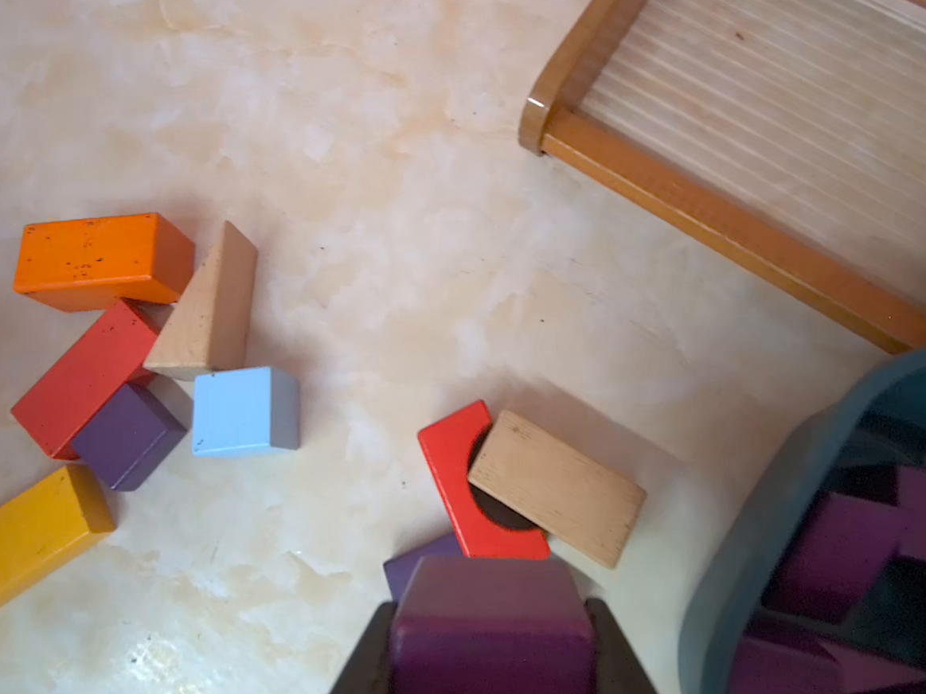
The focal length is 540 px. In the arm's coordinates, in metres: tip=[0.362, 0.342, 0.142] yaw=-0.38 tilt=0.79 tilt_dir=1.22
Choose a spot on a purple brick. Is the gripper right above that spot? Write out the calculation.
Purple brick: at (490, 693)
Spot straight below the gripper: (488, 631)
Offset right in the picture: about 0.001 m
Offset up in the picture: about -0.004 m
Picture right, in the arm's axes = (cos(yaw), sin(yaw)) = (cos(-0.38), sin(-0.38)) = (0.929, -0.371)
Picture up, in the arm's axes = (-sin(yaw), cos(yaw)) = (0.371, 0.929)
Move = offset right * picture right + offset up * picture up = 0.001 * (0.929, -0.371) + (-0.004) * (0.371, 0.929) = (-0.001, -0.004) m
Target = tip + move = (0.362, 0.342) + (-0.001, -0.004) = (0.361, 0.338) m
Length of the move = sqrt((-0.001)^2 + (-0.004)^2) = 0.004 m
Lined up (within 0.02 m)? 0.004 < 0.02, so yes
